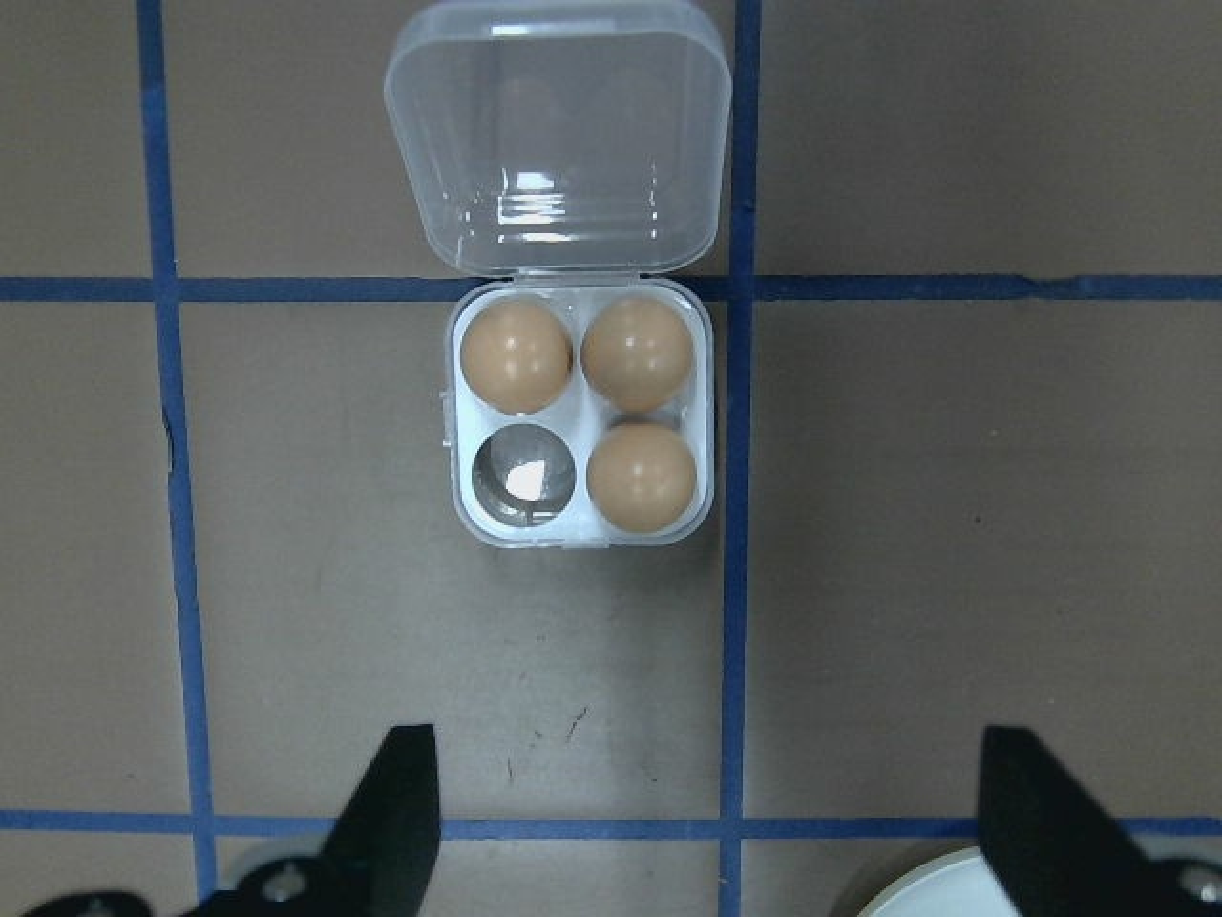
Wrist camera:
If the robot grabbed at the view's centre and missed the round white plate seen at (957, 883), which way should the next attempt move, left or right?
Right.
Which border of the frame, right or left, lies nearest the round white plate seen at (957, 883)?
Right.
